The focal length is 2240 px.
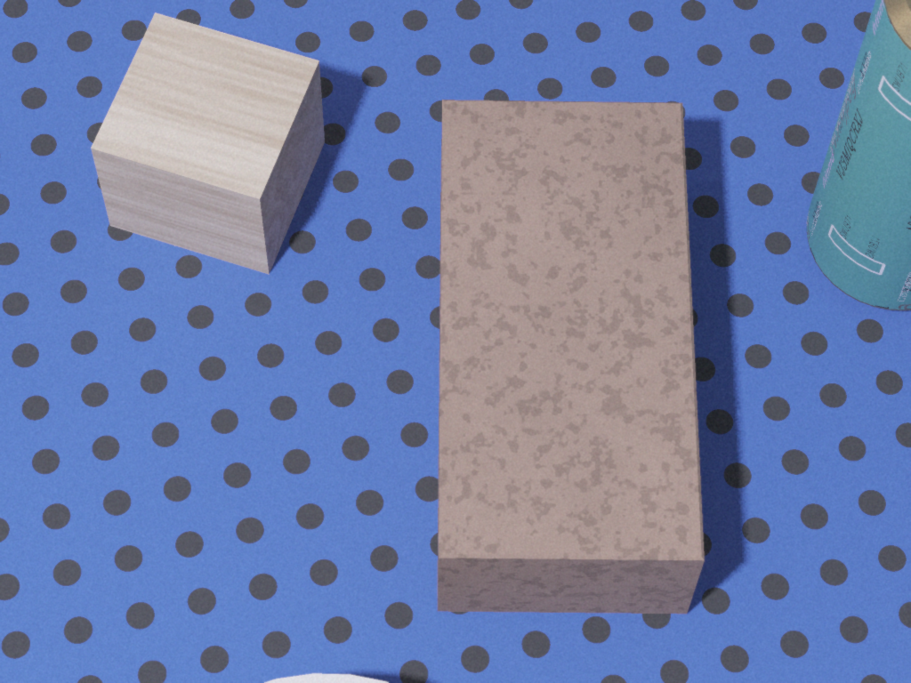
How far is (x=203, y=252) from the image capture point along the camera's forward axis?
26.93 inches

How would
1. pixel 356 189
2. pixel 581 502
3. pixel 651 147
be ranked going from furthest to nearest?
pixel 356 189, pixel 651 147, pixel 581 502

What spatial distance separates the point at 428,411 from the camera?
66.3 centimetres

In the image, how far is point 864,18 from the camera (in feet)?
2.387

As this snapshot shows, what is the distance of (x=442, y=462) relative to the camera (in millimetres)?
608

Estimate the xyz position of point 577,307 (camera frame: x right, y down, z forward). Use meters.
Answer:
(0.034, -0.010, 0.629)

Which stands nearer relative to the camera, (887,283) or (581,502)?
(581,502)

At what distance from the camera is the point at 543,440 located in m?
0.611

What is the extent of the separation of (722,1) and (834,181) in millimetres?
108

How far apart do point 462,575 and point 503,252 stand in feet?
0.308

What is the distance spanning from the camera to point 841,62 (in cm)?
72.0

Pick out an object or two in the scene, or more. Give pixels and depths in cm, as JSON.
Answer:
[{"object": "block", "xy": [210, 142], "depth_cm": 64.9}]

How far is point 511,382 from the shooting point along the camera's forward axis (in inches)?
24.36

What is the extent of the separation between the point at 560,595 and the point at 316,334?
4.48 inches

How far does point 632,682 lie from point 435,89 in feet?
0.666

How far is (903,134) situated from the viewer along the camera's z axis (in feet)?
1.956

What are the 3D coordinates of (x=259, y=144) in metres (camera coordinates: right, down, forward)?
(-0.057, -0.057, 0.649)

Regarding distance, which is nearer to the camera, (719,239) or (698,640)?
(698,640)
